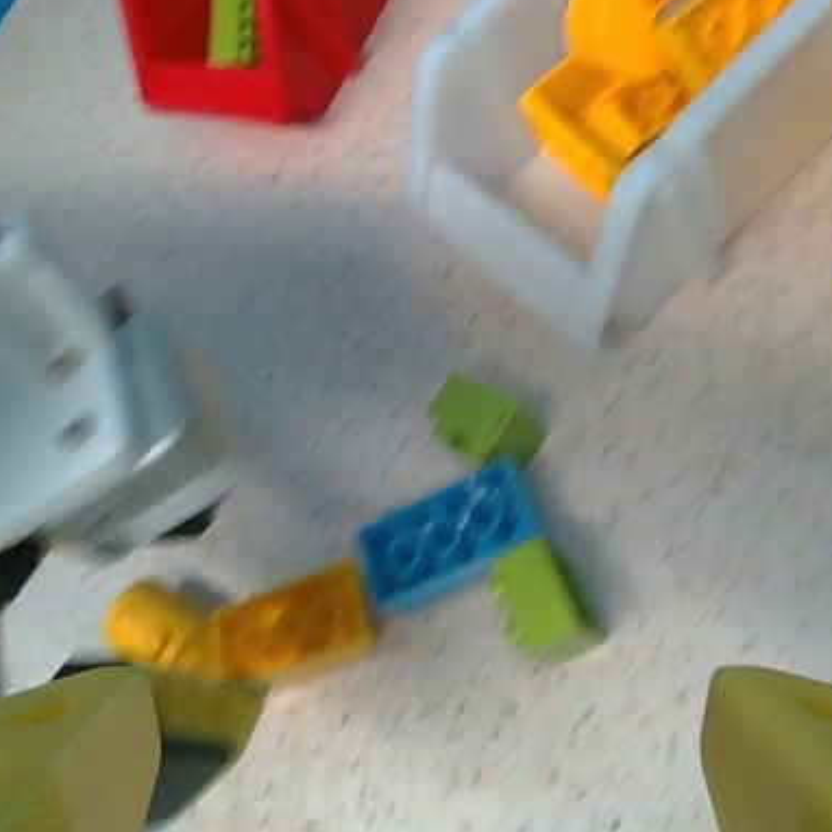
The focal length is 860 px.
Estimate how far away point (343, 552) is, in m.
0.344
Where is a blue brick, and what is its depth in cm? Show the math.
Position in the image: (423, 552)
Opposite edges: (366, 581), (530, 499)
Size in the image = sqrt((530 - 366)^2 + (581 - 499)^2) = 183 px
Real size: about 6.6 cm
Distance = focal length * real size / size in the image = 860 * 6.6 / 183 = 31.0 cm
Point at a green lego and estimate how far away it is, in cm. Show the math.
Position in the image: (482, 421)
Opposite edges: (439, 396), (534, 453)
Size in the image = sqrt((534 - 439)^2 + (453 - 396)^2) = 111 px
Real size: about 4.1 cm
Distance = focal length * real size / size in the image = 860 * 4.1 / 111 = 31.8 cm
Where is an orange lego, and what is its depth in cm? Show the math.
Position in the image: (303, 628)
Opposite edges: (280, 590), (308, 674)
Size in the image = sqrt((308 - 280)^2 + (674 - 590)^2) = 89 px
Real size: about 3.3 cm
Distance = focal length * real size / size in the image = 860 * 3.3 / 89 = 31.9 cm
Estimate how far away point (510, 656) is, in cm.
29.7
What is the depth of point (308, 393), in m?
0.387
